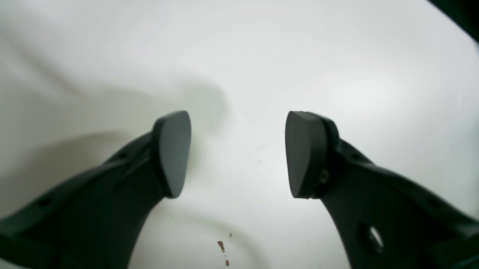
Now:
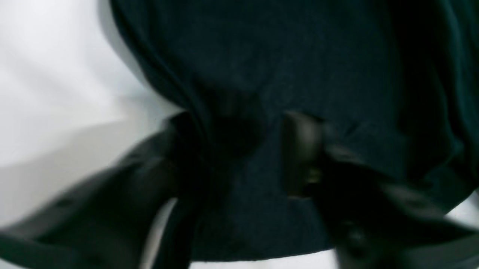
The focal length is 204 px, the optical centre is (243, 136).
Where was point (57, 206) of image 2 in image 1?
on the gripper
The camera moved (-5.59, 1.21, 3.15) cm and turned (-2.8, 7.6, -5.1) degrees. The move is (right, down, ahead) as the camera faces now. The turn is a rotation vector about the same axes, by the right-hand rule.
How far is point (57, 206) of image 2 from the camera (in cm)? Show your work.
Same point in image 1: it moves with the camera, so can't triangulate
Depth by eye ≈ 5.2 cm
